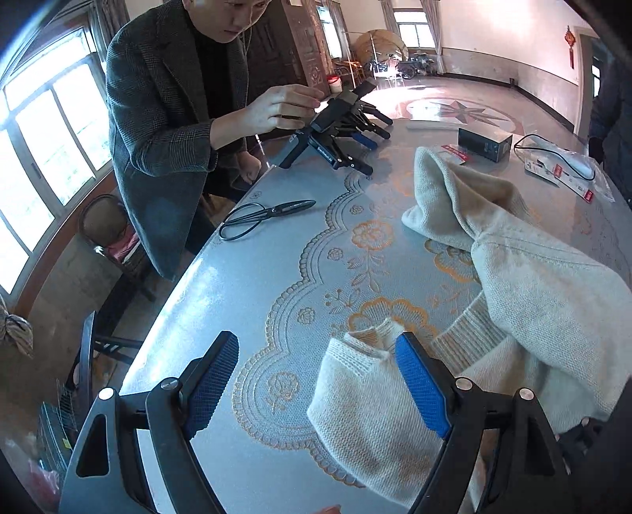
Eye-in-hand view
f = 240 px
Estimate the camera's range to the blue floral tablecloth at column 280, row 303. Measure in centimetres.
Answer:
27.7 centimetres
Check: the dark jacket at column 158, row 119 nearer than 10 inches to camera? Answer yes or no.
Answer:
No
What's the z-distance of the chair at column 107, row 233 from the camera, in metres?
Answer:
1.422 metres
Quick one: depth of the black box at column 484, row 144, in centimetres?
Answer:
36.2 centimetres
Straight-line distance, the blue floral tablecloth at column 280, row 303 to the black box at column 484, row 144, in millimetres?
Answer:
493 millimetres
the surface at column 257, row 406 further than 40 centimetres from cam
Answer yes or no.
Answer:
No
